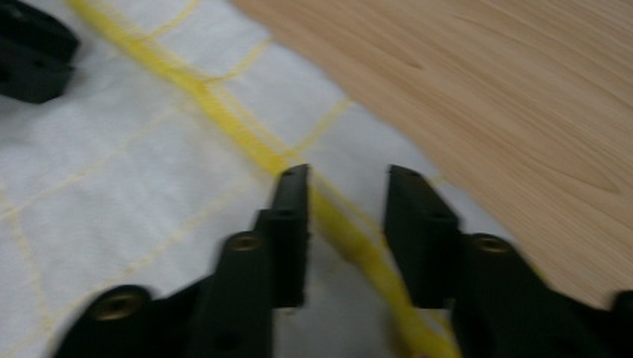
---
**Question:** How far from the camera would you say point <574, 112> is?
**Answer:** 15.3 centimetres

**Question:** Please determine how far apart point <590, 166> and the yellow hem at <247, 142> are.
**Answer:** 14.9 centimetres

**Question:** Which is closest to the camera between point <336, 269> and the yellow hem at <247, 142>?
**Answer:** point <336, 269>

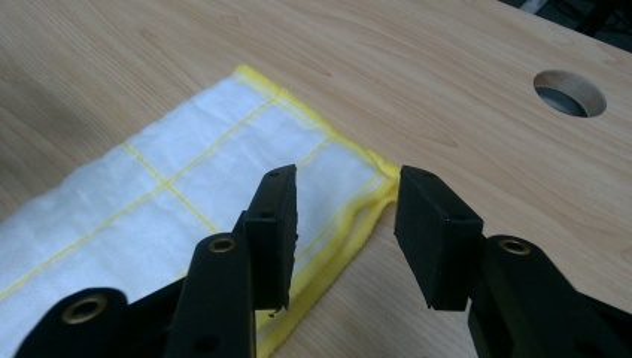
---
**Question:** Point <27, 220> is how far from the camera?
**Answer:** 15.7 centimetres

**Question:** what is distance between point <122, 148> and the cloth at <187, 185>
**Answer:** 5.0 centimetres

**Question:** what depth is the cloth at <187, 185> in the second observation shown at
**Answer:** 16.8 centimetres

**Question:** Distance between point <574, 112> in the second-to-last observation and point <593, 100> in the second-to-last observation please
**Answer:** 1.5 centimetres

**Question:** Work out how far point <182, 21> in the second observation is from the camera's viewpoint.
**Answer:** 26.1 centimetres

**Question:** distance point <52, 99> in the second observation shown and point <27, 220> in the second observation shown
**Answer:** 9.3 centimetres

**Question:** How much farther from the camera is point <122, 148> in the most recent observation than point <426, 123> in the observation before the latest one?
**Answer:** 3.7 centimetres

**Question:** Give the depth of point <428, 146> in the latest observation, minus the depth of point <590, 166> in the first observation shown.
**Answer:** 6.2 centimetres

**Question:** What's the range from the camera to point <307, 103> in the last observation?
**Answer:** 21.7 centimetres

